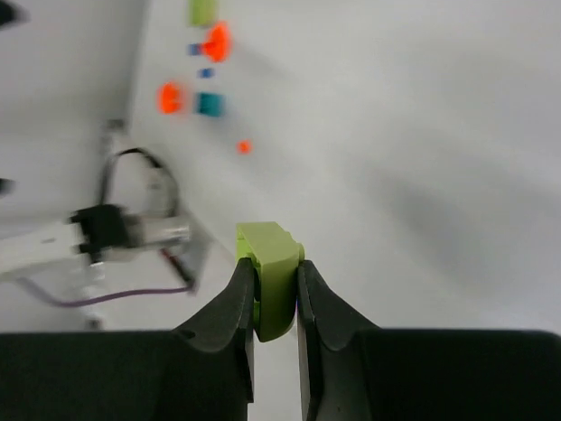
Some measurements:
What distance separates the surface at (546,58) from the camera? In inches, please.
10.1 in
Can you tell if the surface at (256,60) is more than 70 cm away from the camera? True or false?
false
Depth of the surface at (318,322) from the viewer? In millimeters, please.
80 mm
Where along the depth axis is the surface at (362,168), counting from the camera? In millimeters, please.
367 mm
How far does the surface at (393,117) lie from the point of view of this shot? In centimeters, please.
33.8 cm
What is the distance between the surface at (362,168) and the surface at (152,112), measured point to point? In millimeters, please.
422 mm
